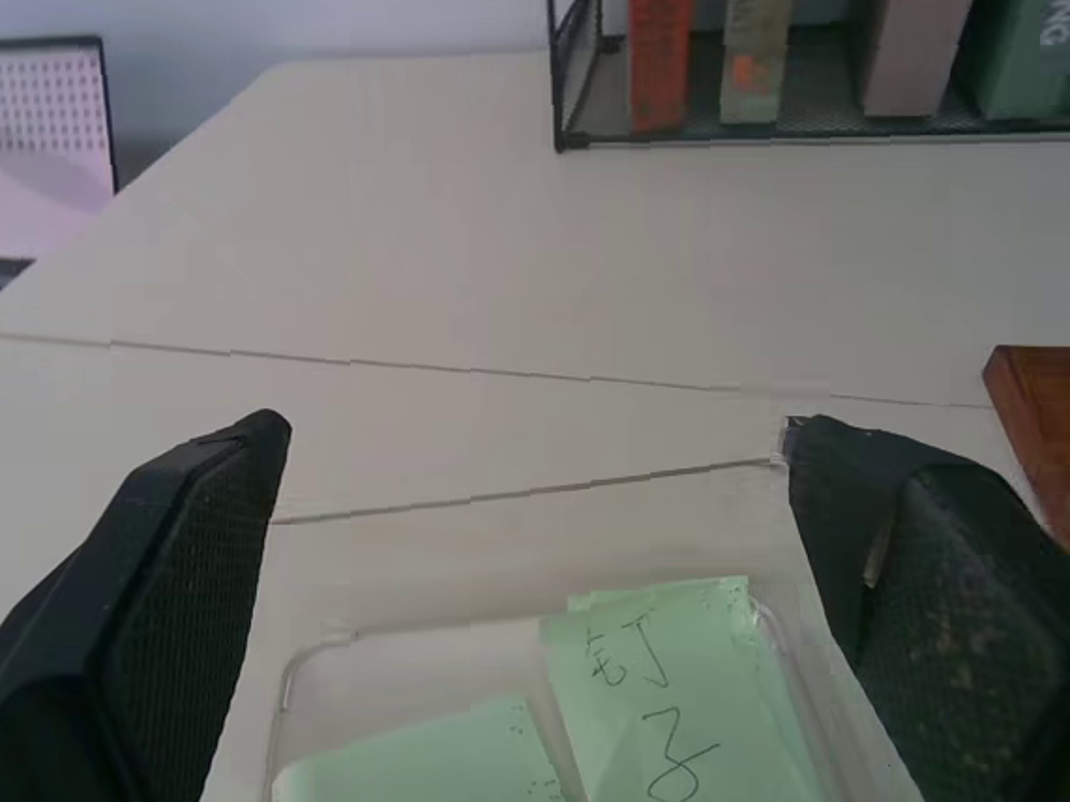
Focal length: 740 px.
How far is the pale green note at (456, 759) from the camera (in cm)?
19.0
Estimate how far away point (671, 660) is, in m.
0.190
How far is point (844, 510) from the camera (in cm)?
8.3
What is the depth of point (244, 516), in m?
0.086
